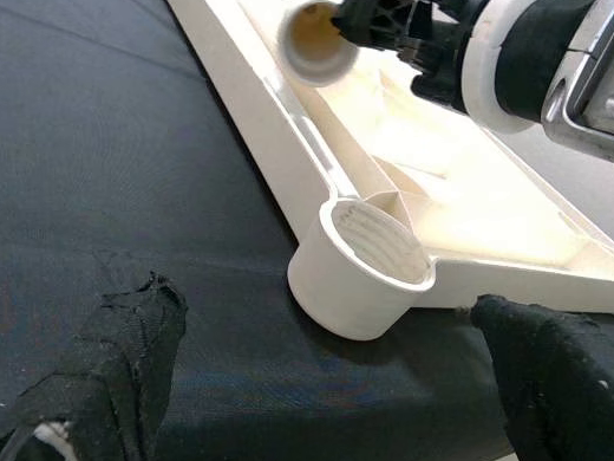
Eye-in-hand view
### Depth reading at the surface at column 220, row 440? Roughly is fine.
About 16 centimetres

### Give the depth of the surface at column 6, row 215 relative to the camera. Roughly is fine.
About 18 centimetres

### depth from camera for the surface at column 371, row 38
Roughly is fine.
About 26 centimetres

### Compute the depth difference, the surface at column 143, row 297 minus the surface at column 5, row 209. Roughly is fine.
About -10 centimetres

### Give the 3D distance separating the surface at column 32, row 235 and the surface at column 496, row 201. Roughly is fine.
About 38 centimetres

